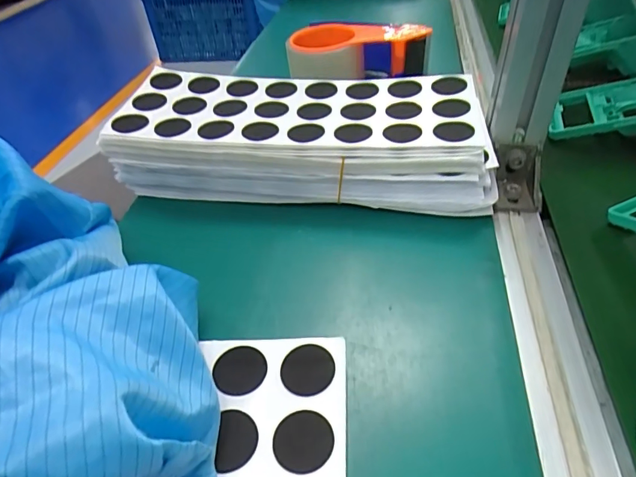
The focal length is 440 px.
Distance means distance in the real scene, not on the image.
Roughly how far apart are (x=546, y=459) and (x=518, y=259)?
140 mm

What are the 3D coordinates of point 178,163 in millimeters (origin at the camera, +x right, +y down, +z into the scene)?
(-114, -61, 359)

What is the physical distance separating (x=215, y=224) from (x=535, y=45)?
0.280m

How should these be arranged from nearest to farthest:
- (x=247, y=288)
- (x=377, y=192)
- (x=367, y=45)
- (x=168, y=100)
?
(x=247, y=288) → (x=377, y=192) → (x=168, y=100) → (x=367, y=45)

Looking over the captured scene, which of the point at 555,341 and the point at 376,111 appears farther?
the point at 376,111

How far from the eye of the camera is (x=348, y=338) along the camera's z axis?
0.887 ft

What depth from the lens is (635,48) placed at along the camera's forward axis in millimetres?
502

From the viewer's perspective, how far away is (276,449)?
8.47 inches

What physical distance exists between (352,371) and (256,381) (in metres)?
0.055

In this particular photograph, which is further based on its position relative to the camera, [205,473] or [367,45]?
[367,45]

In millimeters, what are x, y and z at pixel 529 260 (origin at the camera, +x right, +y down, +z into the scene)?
(150, 16, 314)

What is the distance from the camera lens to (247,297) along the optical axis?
31.0cm

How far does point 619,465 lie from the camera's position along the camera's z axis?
21.5cm

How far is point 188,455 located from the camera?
0.180 m

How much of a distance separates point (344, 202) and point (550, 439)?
0.698 feet

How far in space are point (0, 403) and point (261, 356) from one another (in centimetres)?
12.6

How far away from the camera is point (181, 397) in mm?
193

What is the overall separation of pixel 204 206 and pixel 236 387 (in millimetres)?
186

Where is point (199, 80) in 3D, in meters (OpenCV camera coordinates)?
(-0.113, -0.150, 0.417)

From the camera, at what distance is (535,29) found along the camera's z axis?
31.3 cm

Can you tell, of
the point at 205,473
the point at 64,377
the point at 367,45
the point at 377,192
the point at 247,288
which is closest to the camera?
the point at 64,377

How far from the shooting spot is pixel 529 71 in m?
0.332
